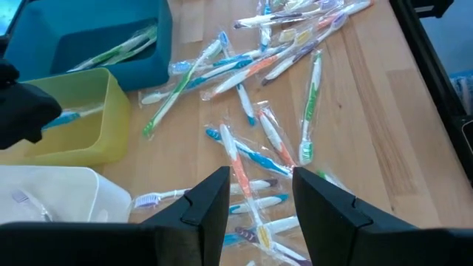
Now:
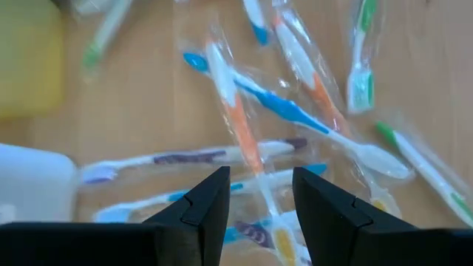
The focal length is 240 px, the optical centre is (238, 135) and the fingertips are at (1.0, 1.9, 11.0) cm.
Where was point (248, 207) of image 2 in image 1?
[244, 220]
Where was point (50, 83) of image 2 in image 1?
[121, 143]
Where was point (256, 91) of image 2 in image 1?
[249, 152]
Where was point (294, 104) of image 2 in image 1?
[270, 159]
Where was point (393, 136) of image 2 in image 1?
[325, 177]
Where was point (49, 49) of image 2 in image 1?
[124, 123]
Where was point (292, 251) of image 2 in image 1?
[269, 244]
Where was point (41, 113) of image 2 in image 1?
[112, 161]
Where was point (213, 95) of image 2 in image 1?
[223, 154]
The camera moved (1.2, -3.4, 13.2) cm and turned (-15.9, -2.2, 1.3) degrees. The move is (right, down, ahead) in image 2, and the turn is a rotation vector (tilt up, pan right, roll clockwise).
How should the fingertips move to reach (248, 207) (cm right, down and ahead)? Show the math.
Same point in image 1: (244, 220)
Lens distortion: small
Corrected for the turn = (244, 220) rotated by (15.9, 2.2, -1.3) degrees = (254, 150)
Disparity in y = 150 - 207 = -57 px
Pixels from centre = 150 - 135 = 15 px
Depth = (focal length * move down - pixels from centre * move ahead) / disparity = (240 * (-3.4) - 15 * 13.2) / (-57) = (-816 - 198) / (-57) = -1014 / (-57) = 17.8 cm
Right of the camera = (x - centre x) * depth / focal length = (248 - 238) * 17.8 / 240 = 0.7 cm
Down from the camera = (y - centre y) * depth / focal length = (207 - 135) * 17.8 / 240 = 5.3 cm
Offset = (right, down, depth) - fingertips = (0.7, 5.3, 17.8) - (1.0, 1.9, 11.0) = (-0.3, 3.4, 6.8) cm
Would closing now pinch that exact spot? no
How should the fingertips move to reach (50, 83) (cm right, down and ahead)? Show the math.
Same point in image 1: (121, 143)
Lens distortion: small
Corrected for the turn = (121, 143) rotated by (15.9, 2.2, -1.3) degrees = (129, 78)
Disparity in x = 129 - 50 = 79 px
Pixels from centre = 129 - 238 = -109 px
Depth = (focal length * move right - pixels from centre * move ahead) / disparity = (240 * 1.2 - (-109) * 13.2) / 79 = (288 - (-1438.8)) / 79 = 1726.8 / 79 = 21.9 cm
Right of the camera: about -17.4 cm
Down from the camera: about -4.8 cm
Offset = (right, down, depth) - fingertips = (-17.4, -4.8, 21.9) - (1.0, 1.9, 11.0) = (-18.4, -6.7, 10.9) cm
Would closing now pinch that exact spot? no
